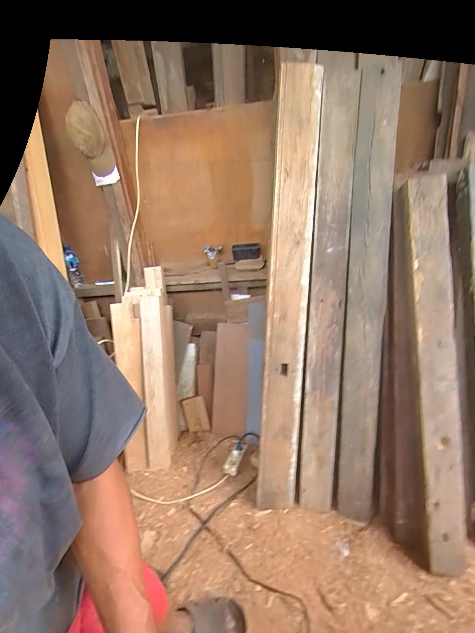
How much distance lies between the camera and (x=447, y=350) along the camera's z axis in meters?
0.962

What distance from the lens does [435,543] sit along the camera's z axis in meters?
0.993

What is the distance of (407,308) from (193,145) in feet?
3.318

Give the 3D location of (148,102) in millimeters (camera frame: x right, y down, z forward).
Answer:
(-361, -870, 1279)

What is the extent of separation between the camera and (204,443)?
5.010 ft

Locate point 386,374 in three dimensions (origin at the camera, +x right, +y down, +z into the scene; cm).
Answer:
(52.2, 20.4, 110.0)

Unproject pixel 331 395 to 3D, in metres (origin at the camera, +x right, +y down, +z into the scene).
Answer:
(0.345, 0.289, 1.150)

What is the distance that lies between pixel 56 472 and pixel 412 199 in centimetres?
111.7

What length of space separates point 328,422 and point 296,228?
2.288 feet

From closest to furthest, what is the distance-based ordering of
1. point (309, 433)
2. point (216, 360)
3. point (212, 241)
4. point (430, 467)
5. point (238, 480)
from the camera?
point (430, 467) → point (309, 433) → point (238, 480) → point (212, 241) → point (216, 360)

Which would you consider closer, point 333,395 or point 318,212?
point 318,212

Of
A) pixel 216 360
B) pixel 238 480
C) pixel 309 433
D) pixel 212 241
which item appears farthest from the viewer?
pixel 216 360

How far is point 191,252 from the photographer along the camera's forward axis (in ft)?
4.976

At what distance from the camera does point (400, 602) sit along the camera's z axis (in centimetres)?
96.3

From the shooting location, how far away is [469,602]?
94.7 centimetres

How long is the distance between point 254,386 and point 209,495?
1.627ft

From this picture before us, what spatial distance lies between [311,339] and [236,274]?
564mm

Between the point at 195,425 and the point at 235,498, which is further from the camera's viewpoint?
the point at 195,425

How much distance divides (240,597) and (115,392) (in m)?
1.029

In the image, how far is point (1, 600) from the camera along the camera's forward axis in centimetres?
22.3

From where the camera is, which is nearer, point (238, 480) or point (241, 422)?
point (238, 480)

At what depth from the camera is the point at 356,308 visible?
1091 millimetres

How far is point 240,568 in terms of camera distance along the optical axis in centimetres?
107.2
